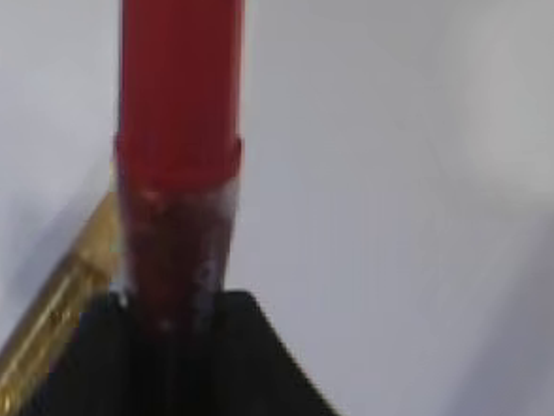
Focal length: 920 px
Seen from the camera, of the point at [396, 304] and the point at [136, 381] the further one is the point at [396, 304].
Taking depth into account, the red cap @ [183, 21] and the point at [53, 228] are 164 mm apart.
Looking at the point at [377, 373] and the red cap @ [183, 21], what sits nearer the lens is the red cap @ [183, 21].
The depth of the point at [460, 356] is 241 mm.
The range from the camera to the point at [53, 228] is 242 mm.
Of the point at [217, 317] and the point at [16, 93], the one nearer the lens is the point at [217, 317].
